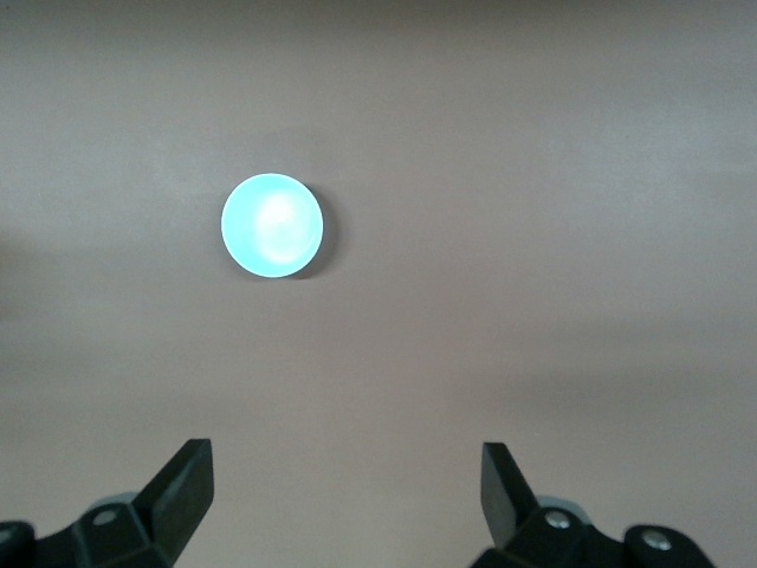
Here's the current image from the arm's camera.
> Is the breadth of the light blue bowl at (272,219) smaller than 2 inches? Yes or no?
no
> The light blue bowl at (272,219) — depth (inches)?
22.1 inches
